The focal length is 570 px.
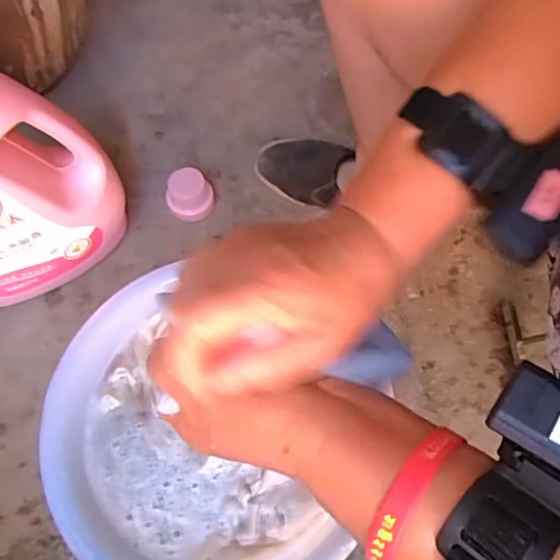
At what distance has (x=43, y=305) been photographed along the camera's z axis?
28.08 inches

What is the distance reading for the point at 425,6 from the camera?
0.34m

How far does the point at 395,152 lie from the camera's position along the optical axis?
11.87 inches

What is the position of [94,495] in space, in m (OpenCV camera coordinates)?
(-0.176, 0.204, 0.563)

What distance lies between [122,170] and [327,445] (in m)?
0.63

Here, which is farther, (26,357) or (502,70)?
(26,357)

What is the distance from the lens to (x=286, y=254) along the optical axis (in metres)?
0.27

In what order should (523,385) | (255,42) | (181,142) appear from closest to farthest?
(523,385) → (181,142) → (255,42)

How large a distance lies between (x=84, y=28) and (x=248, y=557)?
2.540 ft

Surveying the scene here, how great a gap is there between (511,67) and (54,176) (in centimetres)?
47.3

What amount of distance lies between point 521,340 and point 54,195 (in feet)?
1.77

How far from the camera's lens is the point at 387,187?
0.971ft

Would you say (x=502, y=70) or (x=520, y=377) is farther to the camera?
(x=502, y=70)

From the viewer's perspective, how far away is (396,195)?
0.29 metres

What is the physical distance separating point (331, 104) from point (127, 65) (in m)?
0.32

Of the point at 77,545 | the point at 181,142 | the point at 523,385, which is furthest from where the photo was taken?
the point at 181,142

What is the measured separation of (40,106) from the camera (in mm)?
556

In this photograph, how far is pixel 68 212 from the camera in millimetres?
623

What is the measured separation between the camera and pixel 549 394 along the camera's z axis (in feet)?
0.78

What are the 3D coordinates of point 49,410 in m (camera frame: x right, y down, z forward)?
(-0.226, 0.127, 0.576)

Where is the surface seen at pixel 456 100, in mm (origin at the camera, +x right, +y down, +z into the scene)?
(92, -93, 290)

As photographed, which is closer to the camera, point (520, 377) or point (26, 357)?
point (520, 377)

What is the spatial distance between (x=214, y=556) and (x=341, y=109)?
59.7 centimetres
